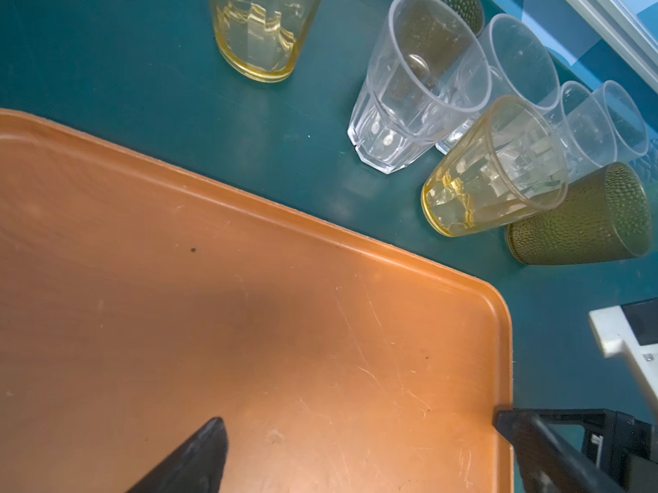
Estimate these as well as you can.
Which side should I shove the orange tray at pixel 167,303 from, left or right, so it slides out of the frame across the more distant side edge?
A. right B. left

B

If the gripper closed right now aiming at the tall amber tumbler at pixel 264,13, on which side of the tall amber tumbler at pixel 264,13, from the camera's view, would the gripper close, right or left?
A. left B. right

B

